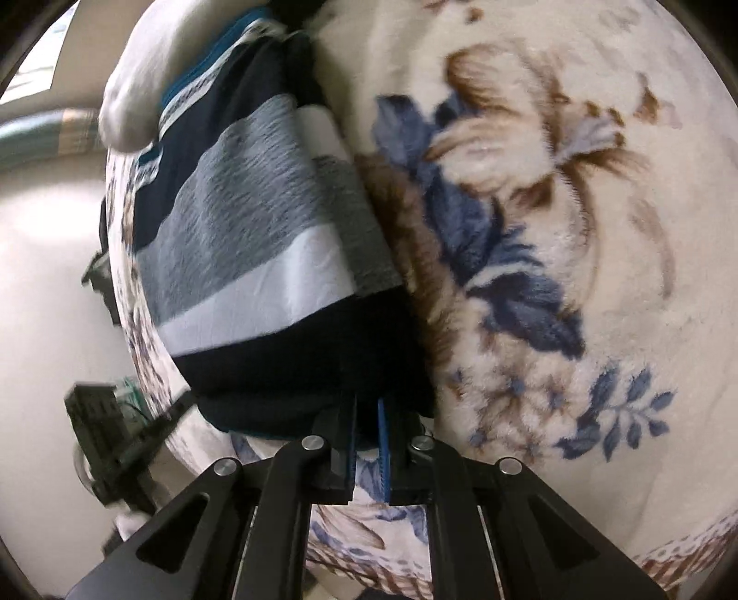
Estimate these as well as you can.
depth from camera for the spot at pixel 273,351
14.2cm
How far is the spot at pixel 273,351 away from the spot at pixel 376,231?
8.0cm
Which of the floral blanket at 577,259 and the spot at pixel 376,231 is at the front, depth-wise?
the floral blanket at 577,259
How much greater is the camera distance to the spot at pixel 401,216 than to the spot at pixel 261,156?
3.4cm
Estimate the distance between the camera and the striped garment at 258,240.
12.0cm
